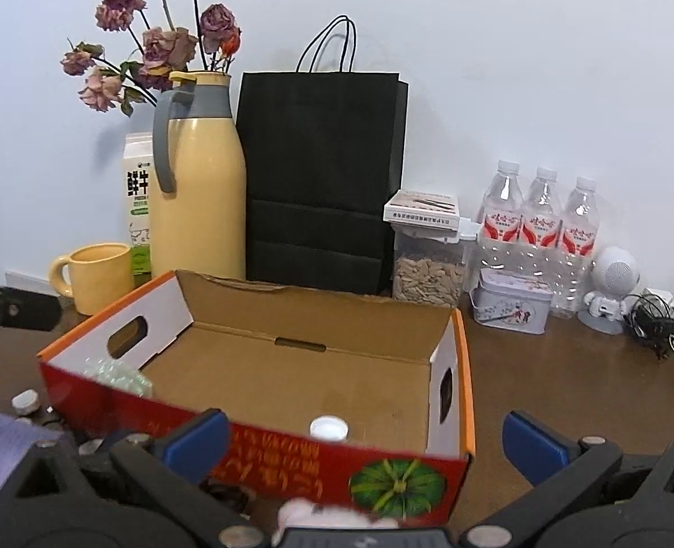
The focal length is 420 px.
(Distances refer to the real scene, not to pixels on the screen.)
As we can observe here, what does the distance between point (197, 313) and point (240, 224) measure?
145mm

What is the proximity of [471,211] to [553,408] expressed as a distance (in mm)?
367

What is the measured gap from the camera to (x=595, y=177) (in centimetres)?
57.3

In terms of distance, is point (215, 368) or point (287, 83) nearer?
point (215, 368)

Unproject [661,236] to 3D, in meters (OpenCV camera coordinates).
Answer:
(0.542, -0.078, 0.557)

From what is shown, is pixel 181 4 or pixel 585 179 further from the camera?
pixel 181 4

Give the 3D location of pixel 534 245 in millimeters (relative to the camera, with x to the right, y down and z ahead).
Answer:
(294, -48, 584)

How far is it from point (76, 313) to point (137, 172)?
239 mm

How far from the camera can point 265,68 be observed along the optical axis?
2.228ft

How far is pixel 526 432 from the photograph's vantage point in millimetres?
108

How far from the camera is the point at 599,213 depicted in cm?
58.6

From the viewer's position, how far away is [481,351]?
1.595ft

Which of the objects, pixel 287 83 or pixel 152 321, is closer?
pixel 152 321

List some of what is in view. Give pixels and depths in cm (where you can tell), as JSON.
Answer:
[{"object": "white bottle cap", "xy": [328, 426], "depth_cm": 31.9}, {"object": "crumpled clear plastic bag", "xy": [126, 378]}]

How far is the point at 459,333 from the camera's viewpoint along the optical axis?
36.4 cm

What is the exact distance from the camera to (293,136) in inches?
23.45

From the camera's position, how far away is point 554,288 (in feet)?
1.94

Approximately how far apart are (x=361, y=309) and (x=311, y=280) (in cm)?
20.8
